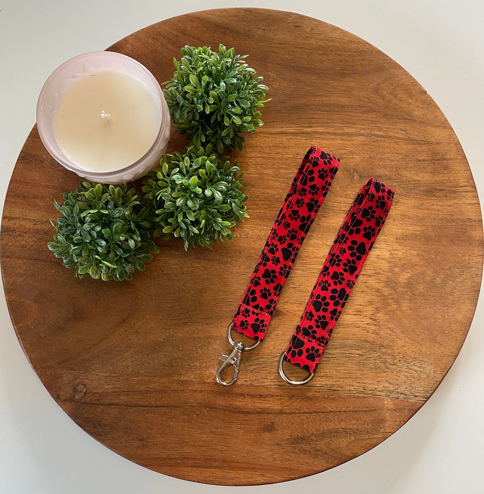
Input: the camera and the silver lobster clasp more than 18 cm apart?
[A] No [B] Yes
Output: [B]
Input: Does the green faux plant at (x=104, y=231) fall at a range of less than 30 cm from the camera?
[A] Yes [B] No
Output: [B]
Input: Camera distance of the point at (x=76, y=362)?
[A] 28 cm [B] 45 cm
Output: [B]
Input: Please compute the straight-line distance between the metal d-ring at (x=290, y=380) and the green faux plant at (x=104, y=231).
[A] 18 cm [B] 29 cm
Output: [A]
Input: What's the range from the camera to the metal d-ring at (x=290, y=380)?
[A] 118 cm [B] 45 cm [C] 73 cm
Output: [B]
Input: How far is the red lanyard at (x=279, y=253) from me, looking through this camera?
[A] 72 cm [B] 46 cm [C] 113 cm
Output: [B]
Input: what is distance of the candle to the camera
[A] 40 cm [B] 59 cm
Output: [A]
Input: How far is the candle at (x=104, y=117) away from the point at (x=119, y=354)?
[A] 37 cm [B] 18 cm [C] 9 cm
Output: [B]
